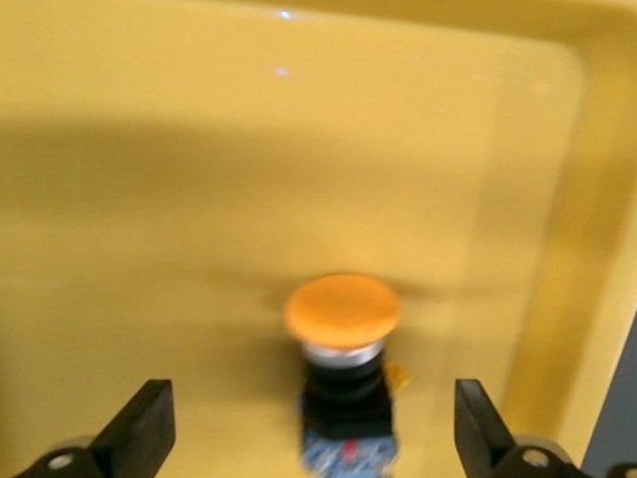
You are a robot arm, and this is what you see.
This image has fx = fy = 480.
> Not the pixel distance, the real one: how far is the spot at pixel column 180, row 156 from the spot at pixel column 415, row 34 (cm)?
8.8 centimeters.
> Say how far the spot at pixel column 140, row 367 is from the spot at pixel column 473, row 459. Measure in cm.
13.1 centimeters.
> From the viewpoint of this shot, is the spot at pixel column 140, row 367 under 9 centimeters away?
No.
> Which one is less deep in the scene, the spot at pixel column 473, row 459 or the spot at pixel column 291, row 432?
The spot at pixel column 473, row 459.
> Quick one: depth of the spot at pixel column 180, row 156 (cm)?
16.4 centimeters.
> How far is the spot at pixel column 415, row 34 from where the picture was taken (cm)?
15.4 centimeters.
